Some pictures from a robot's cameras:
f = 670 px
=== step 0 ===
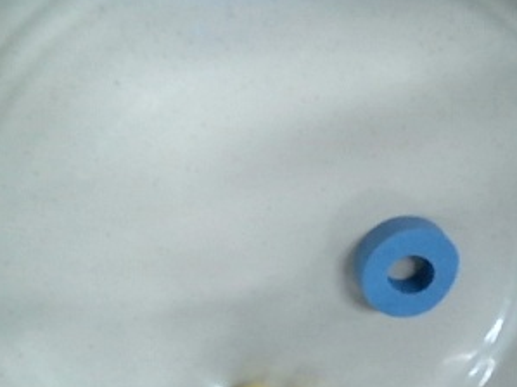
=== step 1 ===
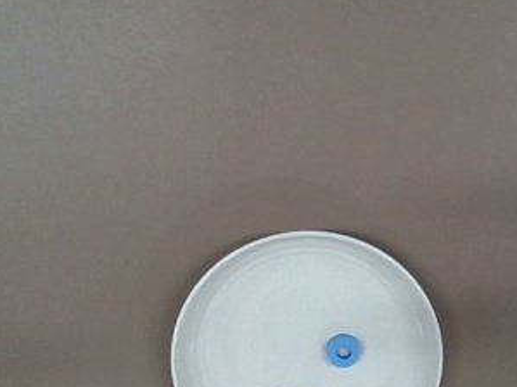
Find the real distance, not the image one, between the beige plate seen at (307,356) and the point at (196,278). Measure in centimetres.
10.2 centimetres
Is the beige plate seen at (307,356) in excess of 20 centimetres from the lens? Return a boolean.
true
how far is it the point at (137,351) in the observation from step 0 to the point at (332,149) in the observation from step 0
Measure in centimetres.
7.3 centimetres
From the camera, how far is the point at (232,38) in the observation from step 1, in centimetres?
47.3 centimetres
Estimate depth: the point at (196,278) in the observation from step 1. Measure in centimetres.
50.1 centimetres
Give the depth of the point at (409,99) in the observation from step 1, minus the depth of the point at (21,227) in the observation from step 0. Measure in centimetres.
31.2 centimetres
